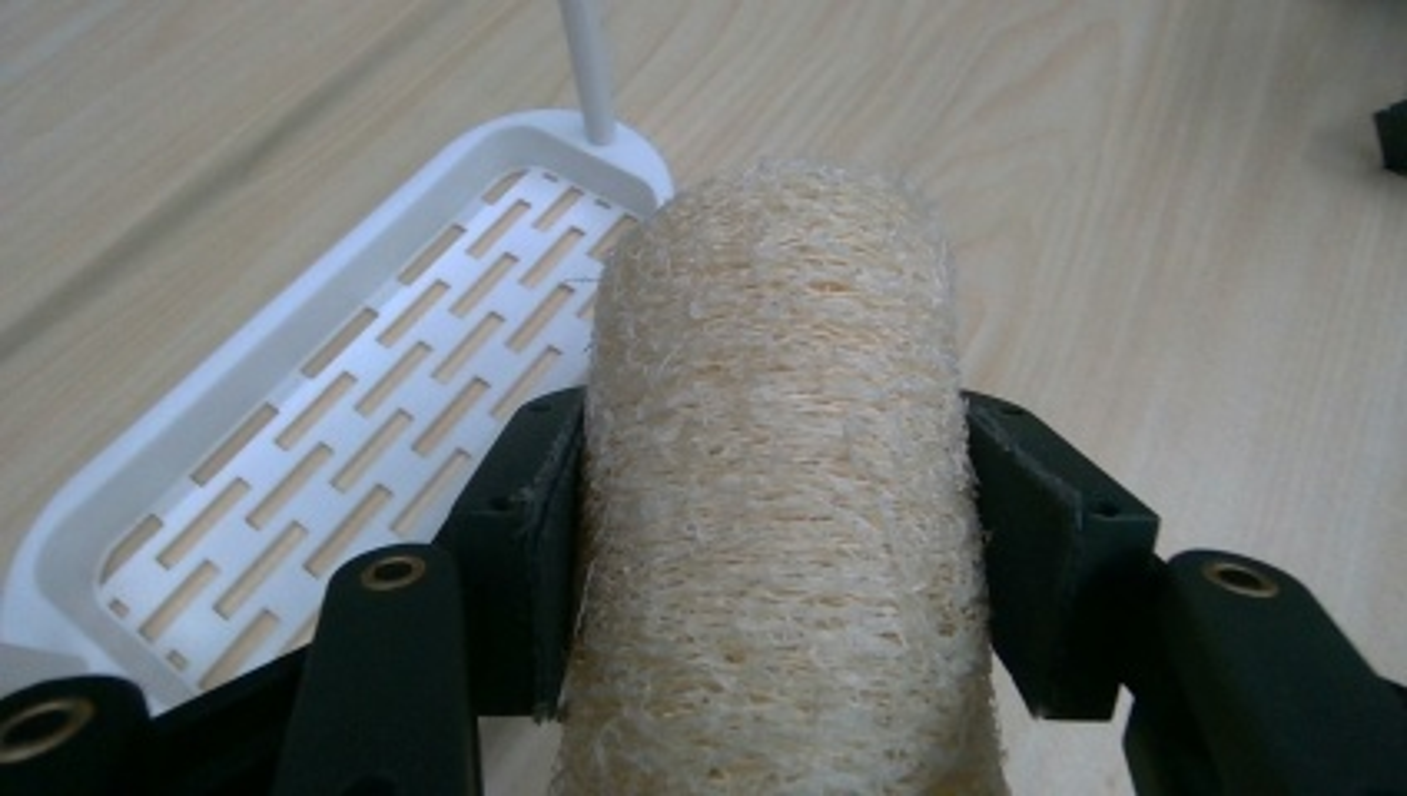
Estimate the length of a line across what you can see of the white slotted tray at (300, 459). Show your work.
Real size ≈ 15.4 cm
Edges: (81, 658), (651, 151)
Size in the image = √((651 - 81)² + (658 - 151)²) = 763 px
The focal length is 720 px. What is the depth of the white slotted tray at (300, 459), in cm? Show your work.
Depth = focal length × real size / size in the image = 720 × 15.4 / 763 = 14.5 cm
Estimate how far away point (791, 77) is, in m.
0.216
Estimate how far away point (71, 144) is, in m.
0.206
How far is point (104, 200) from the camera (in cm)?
19.6
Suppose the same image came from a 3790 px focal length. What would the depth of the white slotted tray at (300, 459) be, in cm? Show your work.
Depth = focal length × real size / size in the image = 3790 × 15.4 / 763 = 76.5 cm
